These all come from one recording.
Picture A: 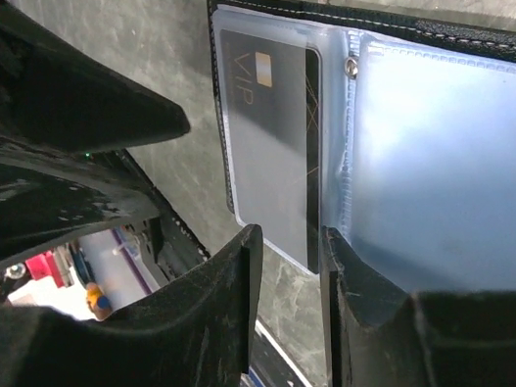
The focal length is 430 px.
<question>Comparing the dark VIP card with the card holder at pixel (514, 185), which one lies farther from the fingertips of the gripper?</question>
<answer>The card holder.</answer>
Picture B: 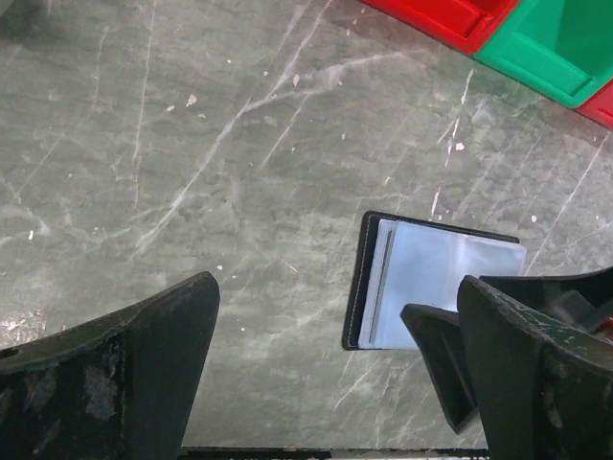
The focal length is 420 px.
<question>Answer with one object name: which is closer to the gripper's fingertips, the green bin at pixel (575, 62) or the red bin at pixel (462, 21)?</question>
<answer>The red bin.</answer>
